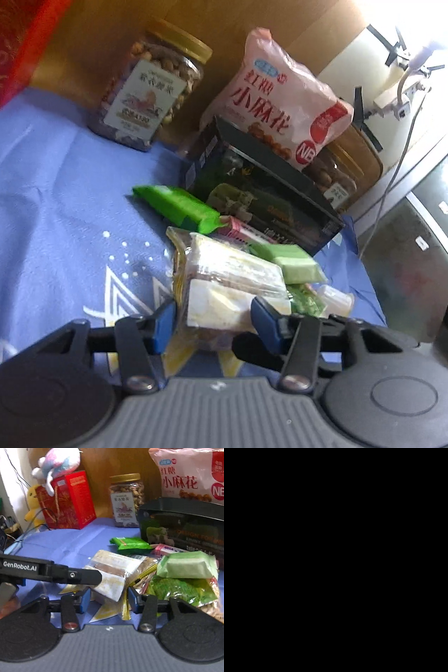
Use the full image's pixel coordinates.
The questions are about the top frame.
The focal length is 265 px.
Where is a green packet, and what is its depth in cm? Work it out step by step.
Pixel: (175, 205)
Edge pixels: (144, 185), (215, 231)
Span in pixels = √((215 - 144)² + (231 - 185)²) = 85 px
Actual span ≈ 7.7 cm
Depth = focal length · actual span / span in pixels = 265 · 7.7 / 85 = 24.0 cm
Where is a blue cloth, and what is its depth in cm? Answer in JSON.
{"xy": [17, 219], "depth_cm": 12.9}
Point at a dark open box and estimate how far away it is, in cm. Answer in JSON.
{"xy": [267, 197], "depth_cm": 28.4}
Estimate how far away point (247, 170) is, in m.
0.26
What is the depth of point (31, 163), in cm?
16.2
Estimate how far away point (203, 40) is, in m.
0.29
